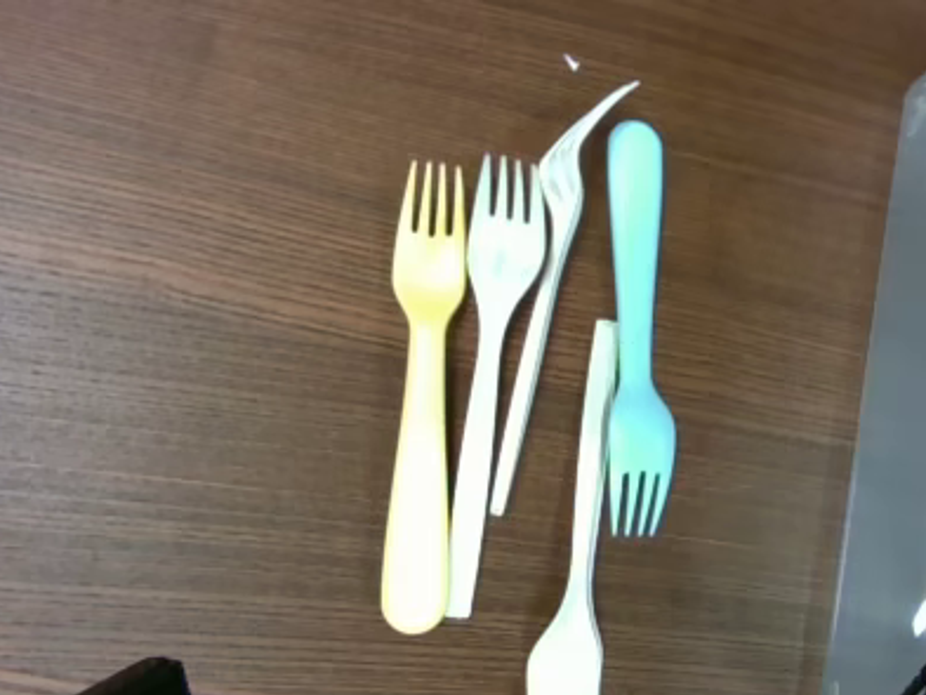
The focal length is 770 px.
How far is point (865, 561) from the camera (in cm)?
30.1
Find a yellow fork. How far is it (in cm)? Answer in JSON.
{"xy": [430, 243], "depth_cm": 26.9}
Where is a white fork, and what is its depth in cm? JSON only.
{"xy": [566, 660], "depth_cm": 26.3}
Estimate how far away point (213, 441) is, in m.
0.247
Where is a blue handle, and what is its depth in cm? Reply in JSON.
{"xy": [635, 163], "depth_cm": 29.1}
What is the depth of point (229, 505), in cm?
24.6
